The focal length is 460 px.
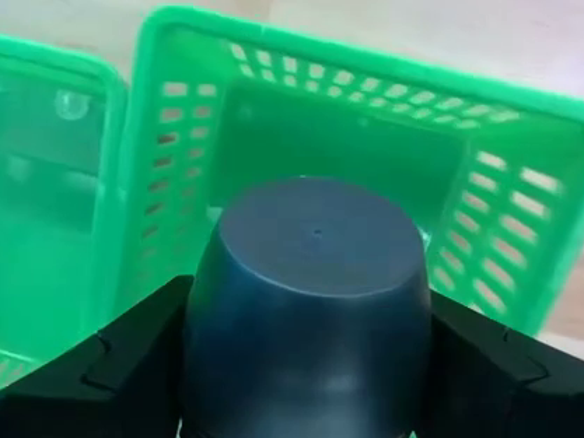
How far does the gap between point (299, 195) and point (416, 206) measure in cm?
9.0

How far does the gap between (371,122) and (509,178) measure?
0.05 metres

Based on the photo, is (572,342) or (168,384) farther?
(572,342)

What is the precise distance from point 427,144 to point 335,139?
31 mm

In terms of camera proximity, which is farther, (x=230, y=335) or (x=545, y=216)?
(x=545, y=216)

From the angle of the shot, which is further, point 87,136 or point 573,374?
point 87,136

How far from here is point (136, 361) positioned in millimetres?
63

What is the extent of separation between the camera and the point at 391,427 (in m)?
0.08

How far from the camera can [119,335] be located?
0.07 metres

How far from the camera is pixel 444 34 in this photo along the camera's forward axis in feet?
0.50

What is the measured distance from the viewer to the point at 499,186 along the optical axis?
0.479 ft

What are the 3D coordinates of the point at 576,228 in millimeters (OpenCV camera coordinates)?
(69, 2, 116)

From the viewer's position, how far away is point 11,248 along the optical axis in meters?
0.18

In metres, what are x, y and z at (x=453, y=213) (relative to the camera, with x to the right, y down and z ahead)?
(0.056, -0.002, 0.163)

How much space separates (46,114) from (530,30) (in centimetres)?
16.8

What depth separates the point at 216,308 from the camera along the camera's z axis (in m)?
0.07

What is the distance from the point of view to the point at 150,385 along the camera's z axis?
0.224ft
